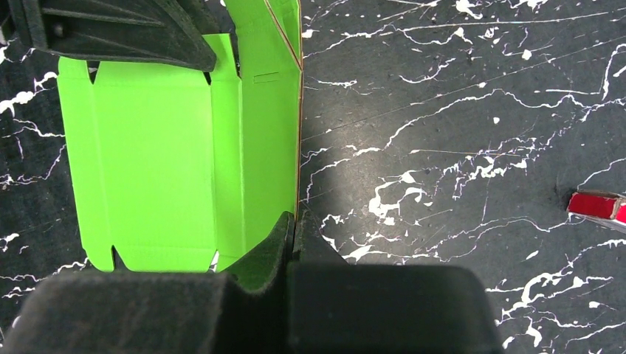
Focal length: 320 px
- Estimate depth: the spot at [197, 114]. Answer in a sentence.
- Relative to the camera, the spot at [197, 114] sits at a depth of 22.1 centimeters.
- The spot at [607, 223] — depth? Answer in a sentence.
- The distance from the camera to the spot at [607, 223] is 20.5 centimeters.
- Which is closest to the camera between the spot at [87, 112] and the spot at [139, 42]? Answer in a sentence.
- When the spot at [87, 112] and the spot at [139, 42] are compared by distance to the camera, the closer is the spot at [139, 42].
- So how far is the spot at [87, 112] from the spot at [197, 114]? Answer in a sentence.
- The actual distance between the spot at [87, 112] and the spot at [197, 114] is close to 7.7 centimeters.
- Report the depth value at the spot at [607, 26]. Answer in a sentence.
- From the lens, the spot at [607, 26] is about 21.7 centimeters away.
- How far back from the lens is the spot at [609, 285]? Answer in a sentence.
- The spot at [609, 285] has a depth from the camera of 23.2 centimeters.
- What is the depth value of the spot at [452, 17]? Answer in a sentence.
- The camera is separated from the spot at [452, 17] by 22.0 centimeters.
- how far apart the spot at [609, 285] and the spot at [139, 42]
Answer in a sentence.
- Measured in 3D, the distance from the spot at [609, 285] to the spot at [139, 42] is 34.8 centimeters.
